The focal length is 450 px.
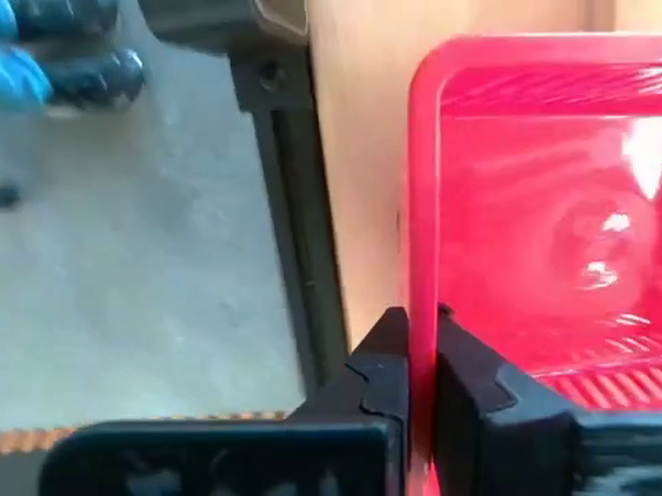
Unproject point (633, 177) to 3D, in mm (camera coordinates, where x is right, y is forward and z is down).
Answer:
(103, 143, -24)

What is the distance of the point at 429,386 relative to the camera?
0.262 feet

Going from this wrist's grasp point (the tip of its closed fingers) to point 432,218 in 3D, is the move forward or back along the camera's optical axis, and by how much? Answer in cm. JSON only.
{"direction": "back", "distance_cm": 3.6}

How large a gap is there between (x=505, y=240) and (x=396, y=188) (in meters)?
0.042

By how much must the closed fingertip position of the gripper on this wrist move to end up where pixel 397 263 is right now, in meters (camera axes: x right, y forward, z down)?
(0.005, 0.056, -0.013)

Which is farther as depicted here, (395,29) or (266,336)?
(266,336)

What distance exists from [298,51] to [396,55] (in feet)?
0.101

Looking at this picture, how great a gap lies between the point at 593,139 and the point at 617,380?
3.27 inches

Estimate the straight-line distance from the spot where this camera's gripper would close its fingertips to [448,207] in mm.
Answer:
58

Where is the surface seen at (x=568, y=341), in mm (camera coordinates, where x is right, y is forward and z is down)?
(89, 159, 35)

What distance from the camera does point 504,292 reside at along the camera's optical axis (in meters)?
0.158

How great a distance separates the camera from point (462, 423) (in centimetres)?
6.7

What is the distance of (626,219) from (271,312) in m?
0.697

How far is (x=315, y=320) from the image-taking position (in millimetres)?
176

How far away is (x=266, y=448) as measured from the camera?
3.5cm

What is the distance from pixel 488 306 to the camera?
0.526 ft

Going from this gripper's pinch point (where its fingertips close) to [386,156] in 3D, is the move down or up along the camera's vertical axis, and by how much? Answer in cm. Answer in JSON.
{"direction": "up", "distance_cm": 5.0}

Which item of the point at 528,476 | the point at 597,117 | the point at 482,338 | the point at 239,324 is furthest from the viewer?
the point at 239,324

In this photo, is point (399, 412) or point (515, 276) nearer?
point (399, 412)

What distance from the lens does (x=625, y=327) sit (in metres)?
0.157

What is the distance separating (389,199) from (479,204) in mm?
31

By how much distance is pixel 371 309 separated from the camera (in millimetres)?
172

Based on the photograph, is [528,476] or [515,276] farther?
[515,276]

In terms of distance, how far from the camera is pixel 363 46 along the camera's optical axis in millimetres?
142

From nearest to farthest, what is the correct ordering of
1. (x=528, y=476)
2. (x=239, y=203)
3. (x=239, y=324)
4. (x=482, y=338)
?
(x=528, y=476)
(x=482, y=338)
(x=239, y=203)
(x=239, y=324)

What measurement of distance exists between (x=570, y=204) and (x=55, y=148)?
2.748 feet

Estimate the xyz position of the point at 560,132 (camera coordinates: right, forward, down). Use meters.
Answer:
(0.075, 0.140, -0.038)
